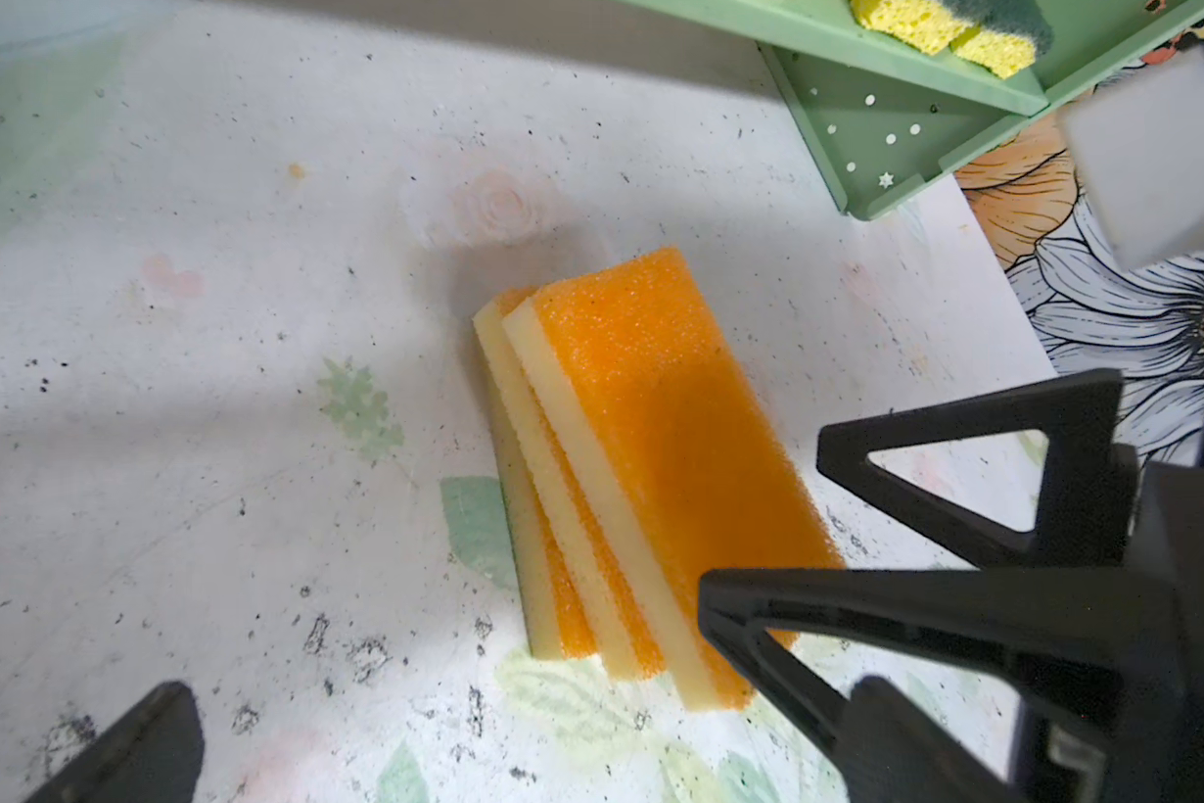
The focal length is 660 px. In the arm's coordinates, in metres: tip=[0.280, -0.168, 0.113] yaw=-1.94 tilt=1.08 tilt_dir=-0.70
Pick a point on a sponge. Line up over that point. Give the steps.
Sponge: pixel (689, 479)
Where the gripper would land: (309, 740)
Gap right in the picture ≈ 0.081 m
Gap up in the picture ≈ 0.060 m
Picture right, in the arm's axes = (cos(yaw), sin(yaw)) = (cos(-1.94), sin(-1.94)) = (-0.361, -0.933)
Picture up, in the arm's axes = (-sin(yaw), cos(yaw)) = (0.933, -0.361)
Move = gap right · picture right + gap up · picture up = 0.081 · (-0.361, -0.933) + 0.060 · (0.933, -0.361) = (0.027, -0.097) m
New position = tip + move = (0.280, -0.168) + (0.027, -0.097) = (0.307, -0.265) m
Length of the move = √(0.027² + (-0.097)²) = 0.101 m
Lined up before the move (within 0.02 m)? 0.101 ≥ 0.02, so no
